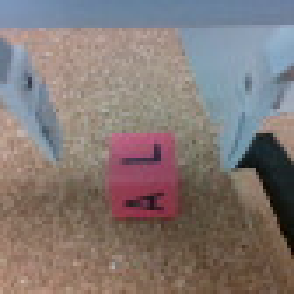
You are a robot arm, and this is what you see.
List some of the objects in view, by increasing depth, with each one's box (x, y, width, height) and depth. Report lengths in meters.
red letter cube: [108, 133, 70, 84], 0.187 m
black plastic part: [238, 133, 56, 123], 0.313 m

